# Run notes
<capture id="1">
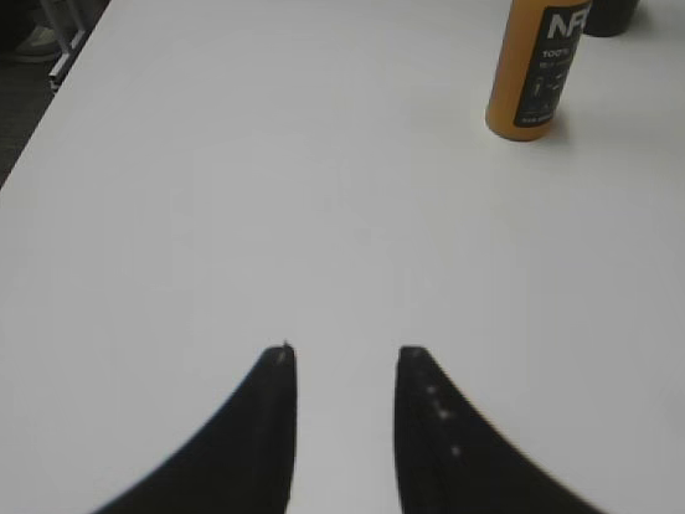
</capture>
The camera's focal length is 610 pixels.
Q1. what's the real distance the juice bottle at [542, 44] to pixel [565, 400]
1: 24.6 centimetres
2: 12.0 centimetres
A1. 1: 24.6 centimetres

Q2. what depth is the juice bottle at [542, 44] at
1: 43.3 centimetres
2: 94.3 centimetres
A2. 1: 43.3 centimetres

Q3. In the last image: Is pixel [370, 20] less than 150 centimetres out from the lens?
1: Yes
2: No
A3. 1: Yes

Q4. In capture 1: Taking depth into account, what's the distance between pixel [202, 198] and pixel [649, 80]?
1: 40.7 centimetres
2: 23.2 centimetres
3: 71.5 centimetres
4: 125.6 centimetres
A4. 1: 40.7 centimetres

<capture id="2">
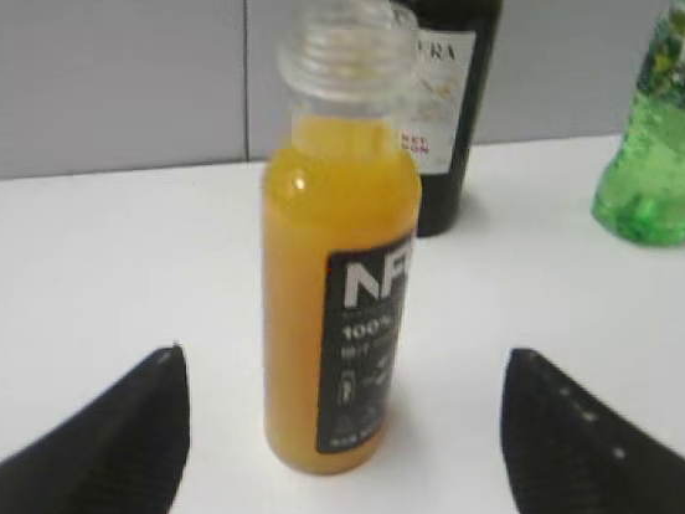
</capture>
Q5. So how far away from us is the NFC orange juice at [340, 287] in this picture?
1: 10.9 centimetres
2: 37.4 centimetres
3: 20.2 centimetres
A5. 3: 20.2 centimetres

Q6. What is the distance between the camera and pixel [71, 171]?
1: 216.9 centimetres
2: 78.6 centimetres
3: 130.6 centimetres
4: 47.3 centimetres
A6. 4: 47.3 centimetres

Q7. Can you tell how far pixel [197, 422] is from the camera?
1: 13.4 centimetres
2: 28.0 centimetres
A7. 2: 28.0 centimetres

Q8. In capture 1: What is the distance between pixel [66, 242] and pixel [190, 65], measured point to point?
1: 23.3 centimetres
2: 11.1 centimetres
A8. 1: 23.3 centimetres

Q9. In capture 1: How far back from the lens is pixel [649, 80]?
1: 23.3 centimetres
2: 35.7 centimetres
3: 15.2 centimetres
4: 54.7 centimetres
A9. 4: 54.7 centimetres

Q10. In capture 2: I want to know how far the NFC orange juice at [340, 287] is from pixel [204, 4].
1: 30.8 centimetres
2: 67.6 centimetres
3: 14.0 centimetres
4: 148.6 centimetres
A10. 1: 30.8 centimetres

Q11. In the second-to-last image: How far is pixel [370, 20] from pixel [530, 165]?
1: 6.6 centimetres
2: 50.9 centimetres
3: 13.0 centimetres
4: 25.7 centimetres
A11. 4: 25.7 centimetres

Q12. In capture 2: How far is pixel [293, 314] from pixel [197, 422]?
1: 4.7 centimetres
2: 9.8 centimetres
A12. 2: 9.8 centimetres

